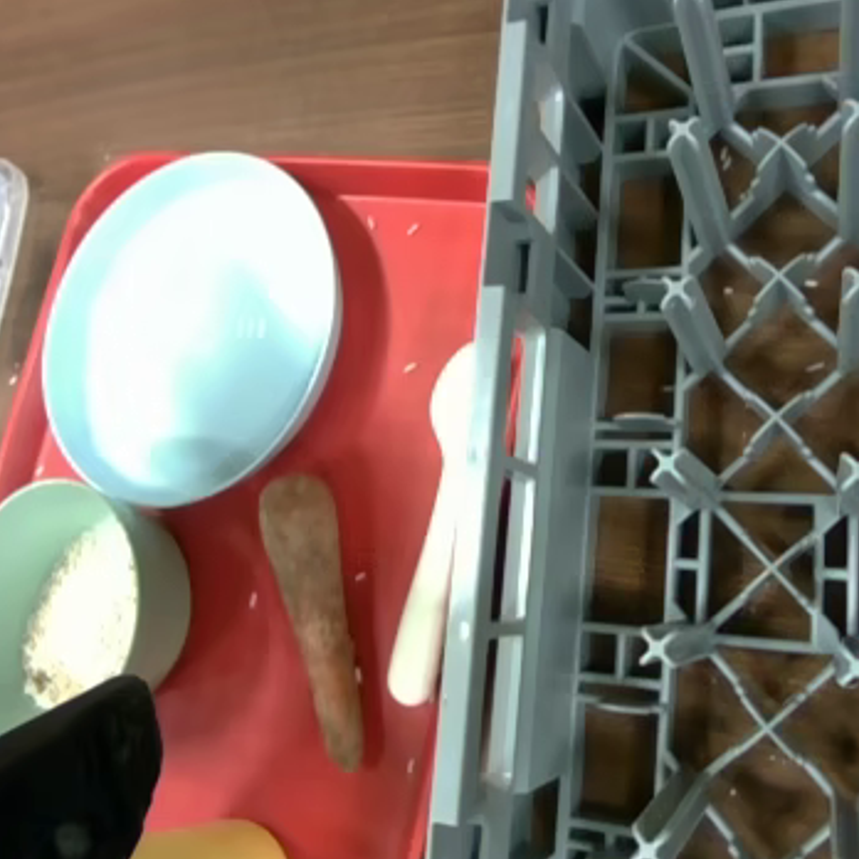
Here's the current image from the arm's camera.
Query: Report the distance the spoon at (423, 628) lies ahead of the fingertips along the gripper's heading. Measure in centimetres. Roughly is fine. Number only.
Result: 20
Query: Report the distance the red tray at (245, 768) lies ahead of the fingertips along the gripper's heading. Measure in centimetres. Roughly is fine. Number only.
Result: 19
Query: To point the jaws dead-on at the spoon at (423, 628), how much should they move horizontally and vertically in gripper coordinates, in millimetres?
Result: left 50, down 147
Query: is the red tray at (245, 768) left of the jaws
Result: yes
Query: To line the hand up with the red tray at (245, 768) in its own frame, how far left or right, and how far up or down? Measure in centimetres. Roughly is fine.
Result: left 13, down 22
